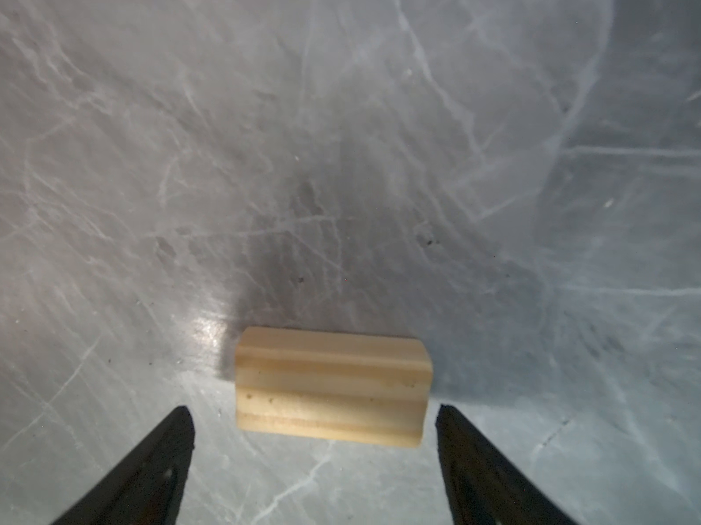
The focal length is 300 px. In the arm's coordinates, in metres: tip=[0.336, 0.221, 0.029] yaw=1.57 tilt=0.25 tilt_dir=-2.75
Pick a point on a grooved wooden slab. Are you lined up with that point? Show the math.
Grooved wooden slab: at (331, 384)
Going straight down, the gripper lands at: (311, 420)
Gap right in the picture ~ 0.006 m
Gap up in the picture ~ 0.013 m
Picture right, in the arm's axes = (cos(yaw), sin(yaw)) = (cos(1.57), sin(1.57)) = (0.001, 1.000)
Picture up, in the arm's axes = (-sin(yaw), cos(yaw)) = (-1.000, 0.001)
Move = gap right * picture right + gap up * picture up = 0.006 * (0.001, 1.000) + 0.013 * (-1.000, 0.001) = (-0.013, 0.006) m
New position = tip + move = (0.336, 0.221) + (-0.013, 0.006) = (0.323, 0.227) m
Length of the move = sqrt((-0.013)**2 + 0.006**2) = 0.014 m
Lined up (within 0.02 m)? 0.014 < 0.02, so yes
